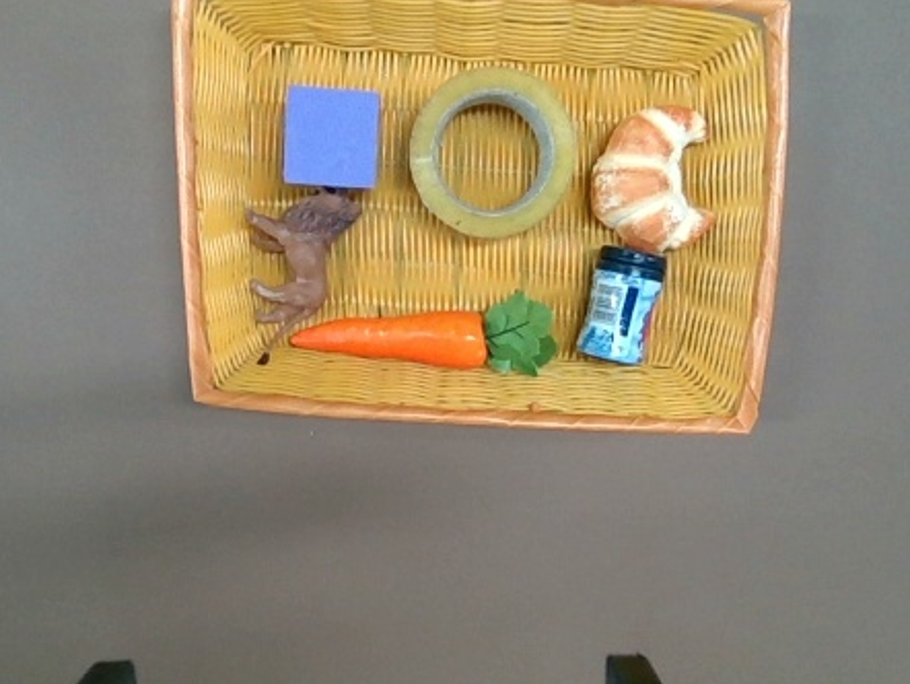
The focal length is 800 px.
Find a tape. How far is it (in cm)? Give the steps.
Location: (484, 87)
Edges: (493, 69), (493, 237)
Size in pixels = 237 − 69 = 168 px
Physical size ≈ 11.5 cm
Depth = focal length × physical size / size in pixels = 800 × 11.5 / 168 = 54.8 cm
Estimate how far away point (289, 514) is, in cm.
62.7
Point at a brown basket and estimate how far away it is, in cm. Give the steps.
Location: (260, 31)
Edges: (180, 187), (778, 213)
Size in pixels = √((778 − 180)² + (213 − 187)²) = 599 px
Physical size ≈ 39.4 cm
Depth = focal length × physical size / size in pixels = 800 × 39.4 / 599 = 52.6 cm
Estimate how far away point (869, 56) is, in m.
0.566
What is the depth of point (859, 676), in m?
0.650
